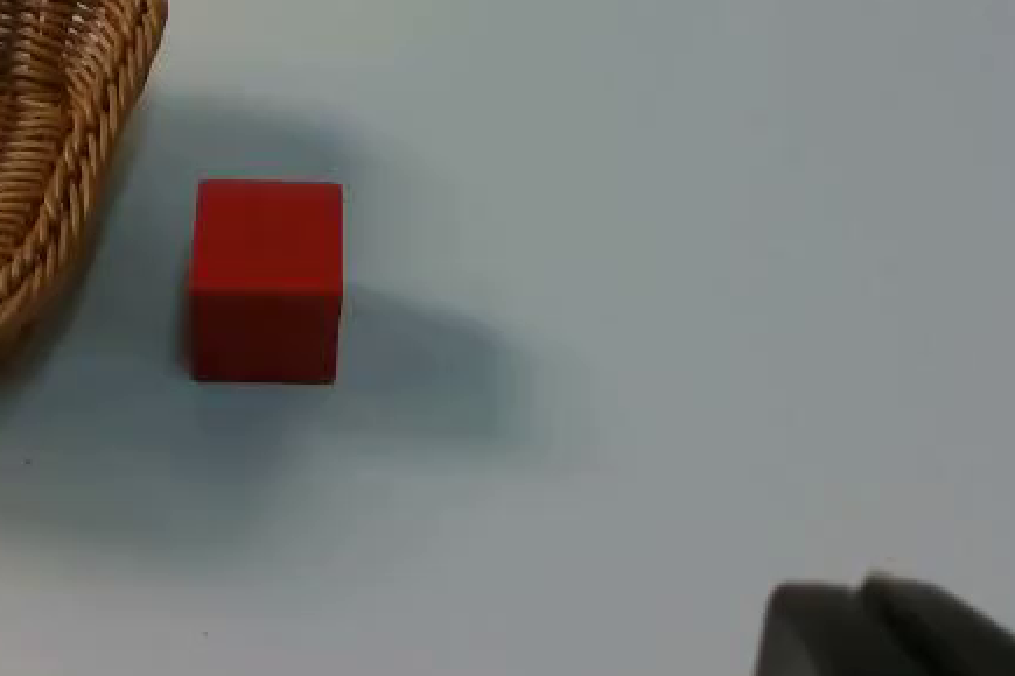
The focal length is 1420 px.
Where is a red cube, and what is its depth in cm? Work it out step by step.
Pixel: (264, 257)
Opposite edges: (266, 182), (266, 381)
Span in pixels = 381 - 182 = 199 px
Physical span ~ 6.6 cm
Depth = focal length * physical span / span in pixels = 1420 * 6.6 / 199 = 47.1 cm
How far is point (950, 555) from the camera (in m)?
0.443
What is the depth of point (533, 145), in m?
0.567
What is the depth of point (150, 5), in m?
0.536
